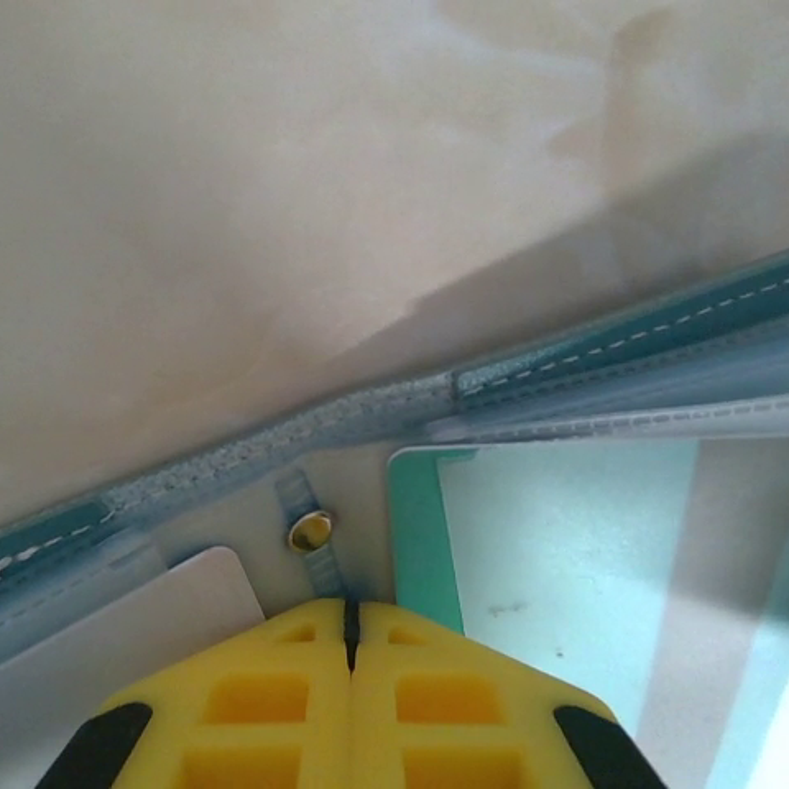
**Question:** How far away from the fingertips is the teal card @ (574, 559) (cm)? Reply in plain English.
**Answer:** Distance from the claw tips to the teal card @ (574, 559) is estimated at 3.3 centimeters.

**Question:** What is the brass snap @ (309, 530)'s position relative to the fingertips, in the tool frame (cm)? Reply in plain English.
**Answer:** The TCP reaches the brass snap @ (309, 530) after a tool-frame translation of 0.6 centimeters left, 2.0 centimeters up and 0.1 centimeters back.

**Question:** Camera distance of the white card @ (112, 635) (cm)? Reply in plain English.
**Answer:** The z-distance from the camera to the white card @ (112, 635) is 7.9 centimeters.

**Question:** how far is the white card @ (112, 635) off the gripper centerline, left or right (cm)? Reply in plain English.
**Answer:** To line the gripper up with the white card @ (112, 635), it needs to move 3.0 centimeters left.

